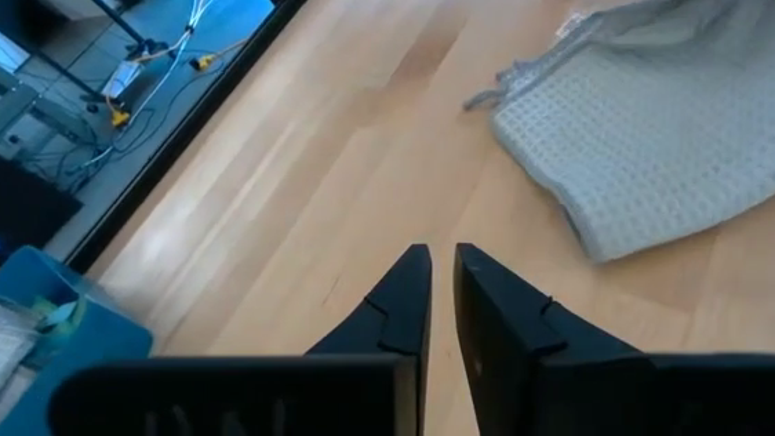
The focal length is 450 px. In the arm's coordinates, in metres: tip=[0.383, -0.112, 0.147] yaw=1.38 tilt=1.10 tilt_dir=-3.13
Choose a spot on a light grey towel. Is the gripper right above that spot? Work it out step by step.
Light grey towel: at (663, 120)
Where the gripper would land: (535, 419)
Gap right in the picture ≈ 0.114 m
Gap up in the picture ≈ 0.158 m
Picture right, in the arm's axes = (cos(yaw), sin(yaw)) = (cos(1.38), sin(1.38)) = (0.190, 0.982)
Picture up, in the arm's axes = (-sin(yaw), cos(yaw)) = (-0.982, 0.190)
Move = gap right * picture right + gap up * picture up = 0.114 * (0.190, 0.982) + 0.158 * (-0.982, 0.190) = (-0.133, 0.142) m
Goal = tip + move = (0.383, -0.112) + (-0.133, 0.142) = (0.250, 0.030) m
Distance to move = sqrt((-0.133)^2 + 0.142^2) = 0.195 m
Lined up (within 0.02 m)? 0.195 >= 0.02, so no
